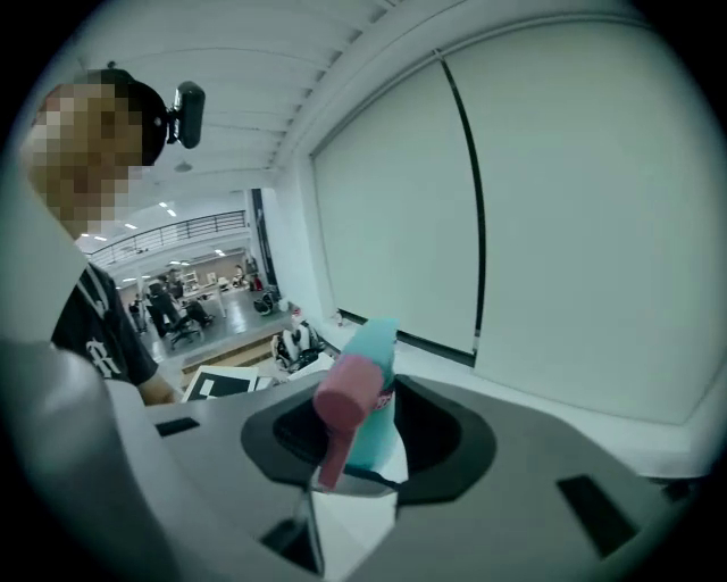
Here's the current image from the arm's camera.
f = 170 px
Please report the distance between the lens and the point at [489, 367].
97.8 cm
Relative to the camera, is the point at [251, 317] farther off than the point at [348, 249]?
Yes
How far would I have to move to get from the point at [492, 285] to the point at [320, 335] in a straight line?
222.0 cm
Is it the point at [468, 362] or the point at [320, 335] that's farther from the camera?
The point at [320, 335]
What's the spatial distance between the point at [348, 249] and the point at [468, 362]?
150.4 cm
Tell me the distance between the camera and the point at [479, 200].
76.3 cm
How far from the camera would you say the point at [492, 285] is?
85.4 cm
